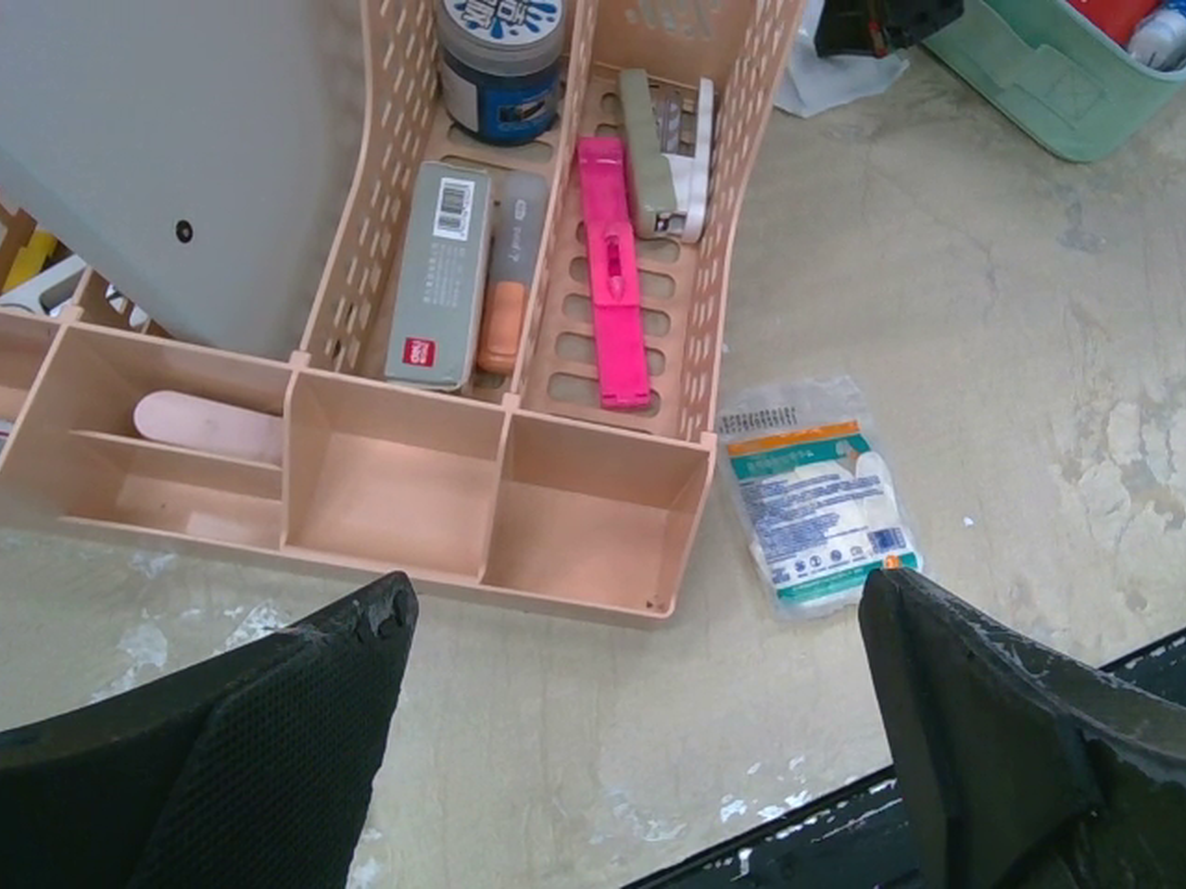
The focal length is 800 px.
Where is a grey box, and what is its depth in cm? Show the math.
Pixel: (440, 286)
Edges: (400, 270), (485, 282)
Size in pixels = √((485 - 400)² + (282 - 270)²) = 86 px
Physical size ≈ 3.6 cm
Depth = focal length · physical size / size in pixels = 800 · 3.6 / 86 = 33.5 cm
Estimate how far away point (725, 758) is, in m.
0.368
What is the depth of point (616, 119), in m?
0.467
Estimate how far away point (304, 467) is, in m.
0.323
